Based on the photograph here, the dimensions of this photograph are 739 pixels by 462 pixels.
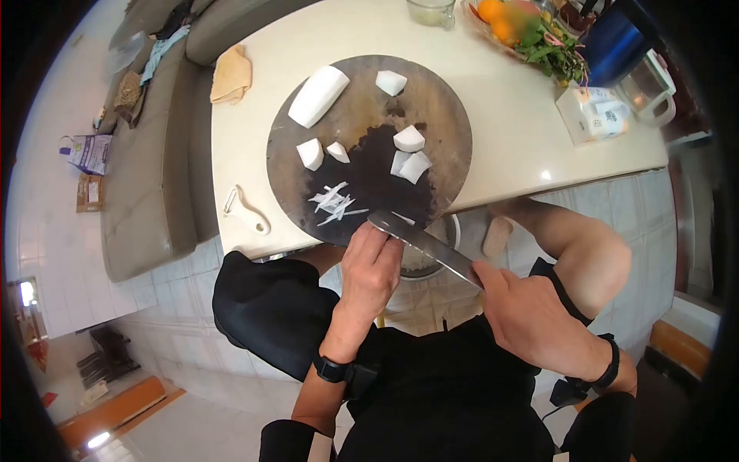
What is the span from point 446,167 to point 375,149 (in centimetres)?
10.0

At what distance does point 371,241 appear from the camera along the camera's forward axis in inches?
10.47

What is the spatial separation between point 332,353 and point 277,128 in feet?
1.160

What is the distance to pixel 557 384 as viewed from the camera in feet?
0.585

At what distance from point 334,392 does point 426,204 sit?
298 mm

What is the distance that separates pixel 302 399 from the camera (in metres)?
0.292

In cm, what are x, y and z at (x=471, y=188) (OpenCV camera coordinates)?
(16.1, -8.5, 33.7)

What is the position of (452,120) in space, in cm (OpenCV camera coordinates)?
(11.8, -17.2, 28.3)

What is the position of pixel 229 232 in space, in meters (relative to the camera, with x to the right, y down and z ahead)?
(-0.269, -0.023, 0.405)

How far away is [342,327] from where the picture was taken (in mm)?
299

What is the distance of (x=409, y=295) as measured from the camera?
0.818 m

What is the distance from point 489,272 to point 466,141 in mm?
182

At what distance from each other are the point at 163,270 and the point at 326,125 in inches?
62.83

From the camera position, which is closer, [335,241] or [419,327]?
[335,241]

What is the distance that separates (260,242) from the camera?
1.272ft

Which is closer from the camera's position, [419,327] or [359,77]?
[359,77]

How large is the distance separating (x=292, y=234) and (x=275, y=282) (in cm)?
9.6

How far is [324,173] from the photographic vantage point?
1.062ft

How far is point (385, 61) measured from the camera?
0.954ft

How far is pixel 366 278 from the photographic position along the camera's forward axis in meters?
0.257

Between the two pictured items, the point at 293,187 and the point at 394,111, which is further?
the point at 293,187
